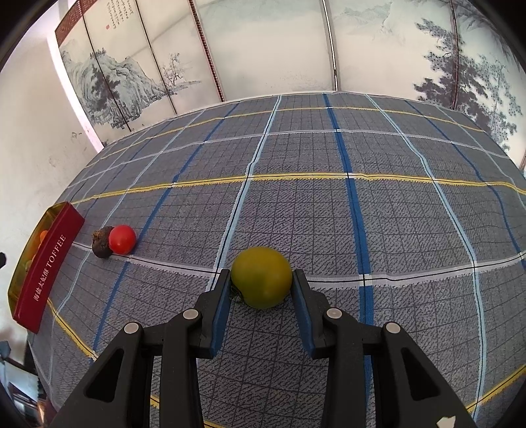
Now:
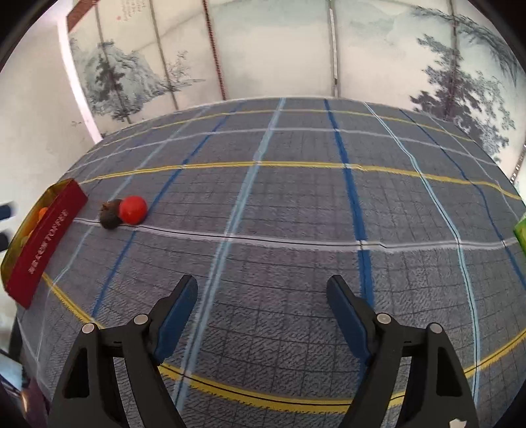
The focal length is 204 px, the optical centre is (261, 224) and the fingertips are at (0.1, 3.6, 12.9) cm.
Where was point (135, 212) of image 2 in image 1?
[124, 243]
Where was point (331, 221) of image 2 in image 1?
[330, 250]
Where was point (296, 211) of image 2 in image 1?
[289, 239]
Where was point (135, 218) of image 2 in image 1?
[124, 249]
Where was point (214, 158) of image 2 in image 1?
[204, 173]
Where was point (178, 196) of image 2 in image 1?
[167, 221]
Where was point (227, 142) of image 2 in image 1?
[220, 153]
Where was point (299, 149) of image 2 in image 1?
[296, 157]
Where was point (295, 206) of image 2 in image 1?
[288, 232]
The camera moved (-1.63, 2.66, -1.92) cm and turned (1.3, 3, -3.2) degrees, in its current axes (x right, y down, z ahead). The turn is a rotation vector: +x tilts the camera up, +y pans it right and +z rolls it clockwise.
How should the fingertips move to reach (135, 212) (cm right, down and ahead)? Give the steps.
Match in image 1: (124, 243)
Lens distortion: too large to triangulate
Depth ≈ 17.7 cm
Right of the camera ≈ -12.8 cm
Down from the camera ≈ -1.2 cm
From the fingertips = (right, down, depth) − fingertips = (-12.8, -1.2, 17.7) − (0.1, 3.6, 12.9) = (-12.9, -4.8, 4.8) cm
If I closed now, would that point be between the fingertips? no
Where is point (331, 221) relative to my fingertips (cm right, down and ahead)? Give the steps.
Match in image 1: (330, 250)
Lens distortion: small
Without the rotation = (330, 250) rotated by (-1.3, -3, 3.2) degrees = (317, 258)
Shift in y = 258 − 221 = 37 px
Pixels from centre = 258 − 224 = 34 px
Depth = (focal length × move down − pixels from centre × move ahead) / shift = (204 × 2.66 − 34 × (-1.92)) / 37 = (542.64 − (-65.28)) / 37 = 607.92 / 37 = 16.4 cm
Right of the camera ≈ 5.9 cm
Down from the camera ≈ -0.2 cm
From the fingertips = (right, down, depth) − fingertips = (5.9, -0.2, 16.4) − (0.1, 3.6, 12.9) = (5.8, -3.8, 3.5) cm
If I closed now, would that point be between the fingertips? no
